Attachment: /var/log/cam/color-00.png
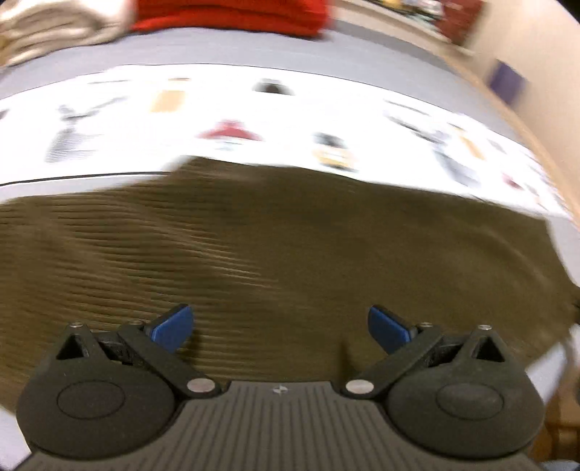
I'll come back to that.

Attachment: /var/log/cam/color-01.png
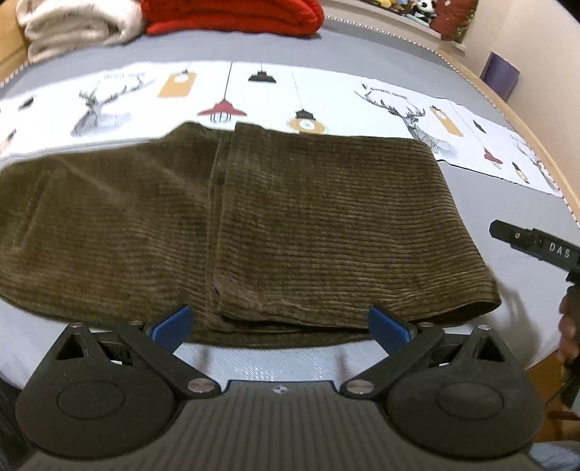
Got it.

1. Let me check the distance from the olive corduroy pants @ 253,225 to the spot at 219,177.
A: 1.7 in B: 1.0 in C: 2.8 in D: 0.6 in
C: 2.8 in
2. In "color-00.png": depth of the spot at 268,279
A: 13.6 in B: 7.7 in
B: 7.7 in
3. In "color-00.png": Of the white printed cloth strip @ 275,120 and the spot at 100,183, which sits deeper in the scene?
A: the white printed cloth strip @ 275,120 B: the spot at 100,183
A: the white printed cloth strip @ 275,120
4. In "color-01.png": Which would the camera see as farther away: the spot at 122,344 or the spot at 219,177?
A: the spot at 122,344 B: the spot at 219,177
B: the spot at 219,177
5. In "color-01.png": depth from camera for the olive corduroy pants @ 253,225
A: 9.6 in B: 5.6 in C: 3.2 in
A: 9.6 in
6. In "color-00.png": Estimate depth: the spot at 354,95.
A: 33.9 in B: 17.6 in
B: 17.6 in
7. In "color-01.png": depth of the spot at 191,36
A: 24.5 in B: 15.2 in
A: 24.5 in
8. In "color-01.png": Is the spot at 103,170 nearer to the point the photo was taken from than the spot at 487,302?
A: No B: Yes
A: No
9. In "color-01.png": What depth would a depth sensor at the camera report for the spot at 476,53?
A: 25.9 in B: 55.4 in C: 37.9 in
C: 37.9 in
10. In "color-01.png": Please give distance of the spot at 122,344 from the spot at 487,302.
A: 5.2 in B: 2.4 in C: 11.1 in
C: 11.1 in
